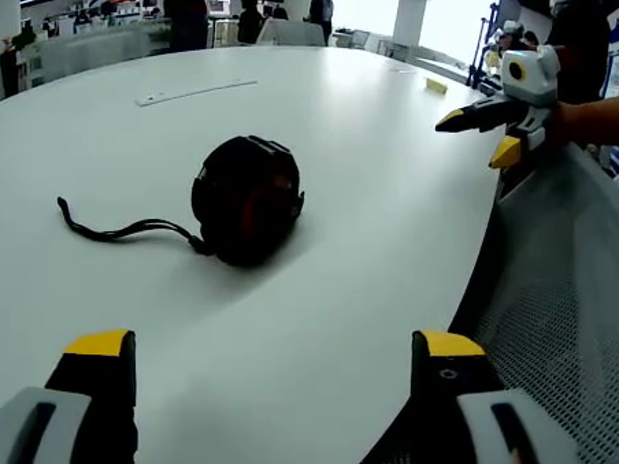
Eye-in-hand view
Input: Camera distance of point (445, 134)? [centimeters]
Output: 56.2
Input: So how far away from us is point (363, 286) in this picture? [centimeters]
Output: 22.7
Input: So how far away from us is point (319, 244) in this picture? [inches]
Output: 10.1
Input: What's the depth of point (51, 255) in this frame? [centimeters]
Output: 17.9
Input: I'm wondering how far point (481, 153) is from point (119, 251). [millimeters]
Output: 641
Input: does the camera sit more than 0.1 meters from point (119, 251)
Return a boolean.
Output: True
